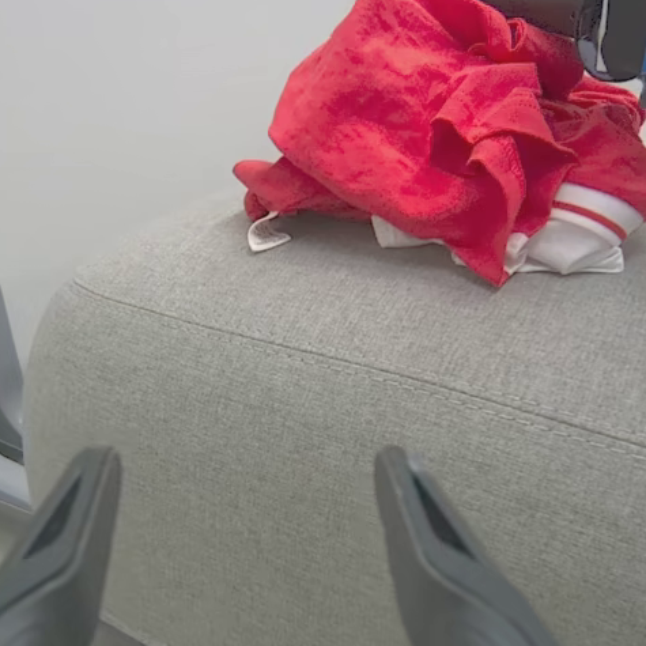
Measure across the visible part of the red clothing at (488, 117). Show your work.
Physical span ≈ 17.3 cm
Edge pixels: (274, 117), (643, 117)
Apparent span = 643 - 274 = 369 px
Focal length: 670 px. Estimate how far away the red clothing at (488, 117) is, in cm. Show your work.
Depth = focal length * physical span / apparent span = 670 * 17.3 / 369 = 31.4 cm
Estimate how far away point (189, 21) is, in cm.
80.7
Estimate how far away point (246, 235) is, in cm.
37.8
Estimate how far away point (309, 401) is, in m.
0.297
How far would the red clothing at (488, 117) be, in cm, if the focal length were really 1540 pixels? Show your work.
Depth = focal length * physical span / apparent span = 1540 * 17.3 / 369 = 72.2 cm
